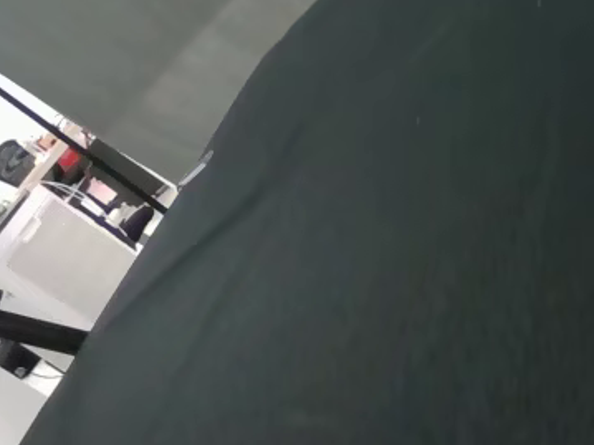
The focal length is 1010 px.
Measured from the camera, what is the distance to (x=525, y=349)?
0.733 ft

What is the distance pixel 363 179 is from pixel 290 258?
47 millimetres

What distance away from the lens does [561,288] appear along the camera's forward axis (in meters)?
0.228

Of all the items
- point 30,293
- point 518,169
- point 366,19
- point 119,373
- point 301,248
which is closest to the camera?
point 518,169

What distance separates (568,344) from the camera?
0.690 feet

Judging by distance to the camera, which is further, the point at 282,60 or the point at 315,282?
the point at 282,60

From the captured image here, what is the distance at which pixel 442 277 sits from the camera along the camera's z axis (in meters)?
0.286

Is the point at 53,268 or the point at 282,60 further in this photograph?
the point at 53,268

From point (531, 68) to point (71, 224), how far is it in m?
2.482

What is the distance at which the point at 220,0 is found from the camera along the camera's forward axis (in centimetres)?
182.6

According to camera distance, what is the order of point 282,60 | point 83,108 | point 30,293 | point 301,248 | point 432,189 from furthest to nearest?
1. point 30,293
2. point 83,108
3. point 282,60
4. point 301,248
5. point 432,189

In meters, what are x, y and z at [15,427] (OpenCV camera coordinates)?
(-0.662, 0.487, 2.439)

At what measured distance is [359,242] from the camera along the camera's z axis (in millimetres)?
368

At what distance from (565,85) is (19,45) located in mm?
1859

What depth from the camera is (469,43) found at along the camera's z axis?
414mm

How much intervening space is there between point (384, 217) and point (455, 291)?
0.305 feet

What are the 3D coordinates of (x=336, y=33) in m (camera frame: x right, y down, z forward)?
(0.027, -0.128, 0.687)

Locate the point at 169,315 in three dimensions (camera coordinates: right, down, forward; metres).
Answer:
(-0.069, 0.051, 0.555)

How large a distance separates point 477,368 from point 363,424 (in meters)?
0.045

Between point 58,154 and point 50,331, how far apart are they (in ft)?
17.822

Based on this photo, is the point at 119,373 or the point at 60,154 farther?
the point at 60,154

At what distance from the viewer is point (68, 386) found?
2.181ft

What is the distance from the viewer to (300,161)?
0.532m
